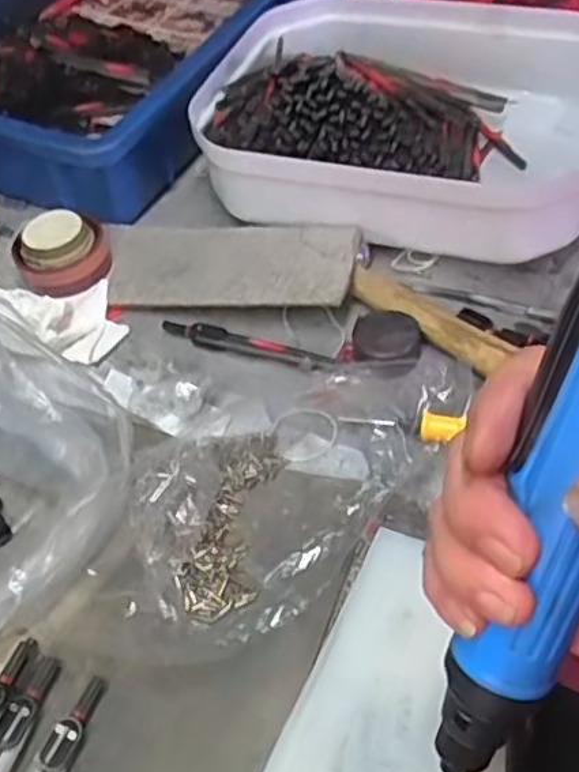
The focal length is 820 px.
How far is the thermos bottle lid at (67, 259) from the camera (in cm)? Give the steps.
Endpoints: (11, 254), (111, 254)
True size ≈ 6.6 cm
Size in the image = 111 - 11 = 100 px
Distance = focal length * true size / size in the image = 820 * 6.6 / 100 = 54.1 cm
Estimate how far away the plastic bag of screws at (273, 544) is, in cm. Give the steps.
Endpoints: (105, 579), (400, 483)
True size ≈ 15.8 cm
Size in the image = sqrt((400 - 105)^2 + (579 - 483)^2) = 310 px
Distance = focal length * true size / size in the image = 820 * 15.8 / 310 = 41.8 cm
